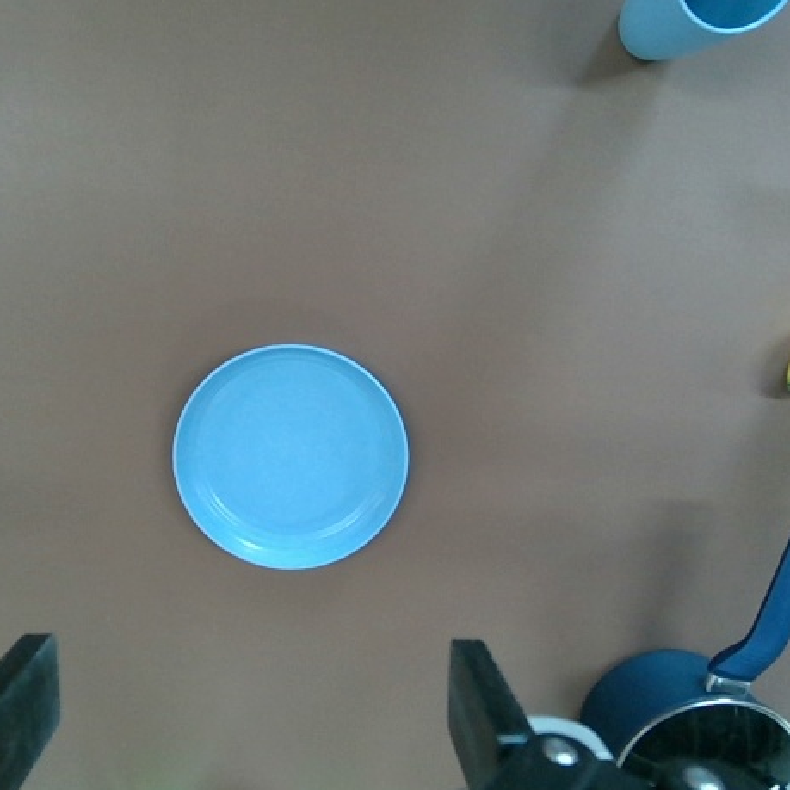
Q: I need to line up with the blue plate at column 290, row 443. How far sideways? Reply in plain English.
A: The lateral offset of the blue plate from the gripper fingertips is 3 millimetres to the right.
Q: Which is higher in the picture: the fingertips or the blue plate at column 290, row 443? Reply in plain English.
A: The blue plate at column 290, row 443 is higher in the picture.
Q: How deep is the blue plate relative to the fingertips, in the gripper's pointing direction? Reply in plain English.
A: The axial distance from the jaws to the blue plate is 416 millimetres.
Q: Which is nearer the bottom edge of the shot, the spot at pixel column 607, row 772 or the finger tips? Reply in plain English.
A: The spot at pixel column 607, row 772 is nearer the bottom of the shot than the finger tips.
